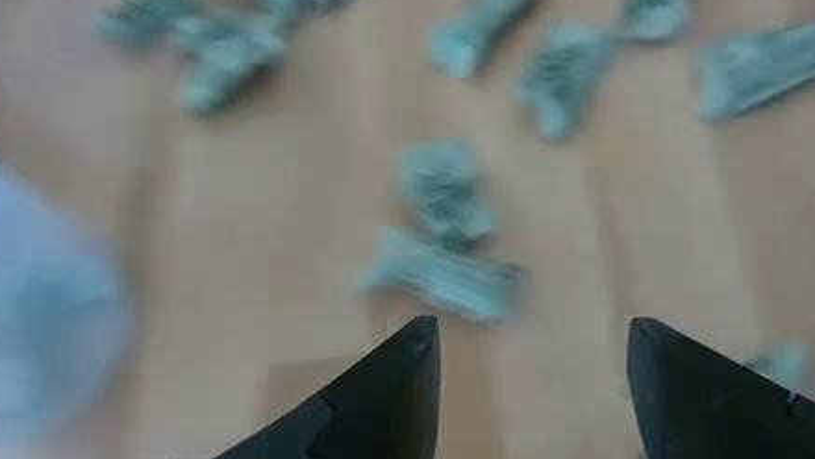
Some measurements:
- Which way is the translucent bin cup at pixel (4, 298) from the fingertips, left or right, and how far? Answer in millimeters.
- The lateral move that lines the hand up with the translucent bin cup at pixel (4, 298) is 146 mm left.
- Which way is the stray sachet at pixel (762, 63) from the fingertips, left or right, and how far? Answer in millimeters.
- The lateral move that lines the hand up with the stray sachet at pixel (762, 63) is 96 mm right.
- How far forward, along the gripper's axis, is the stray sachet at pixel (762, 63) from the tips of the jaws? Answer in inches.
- The fingertips would draw level with the stray sachet at pixel (762, 63) after a forward move of 5.5 in.
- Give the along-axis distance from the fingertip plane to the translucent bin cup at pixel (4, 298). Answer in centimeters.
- In the pointing direction, the distance still to close between the jaws and the translucent bin cup at pixel (4, 298) is 5.6 cm.
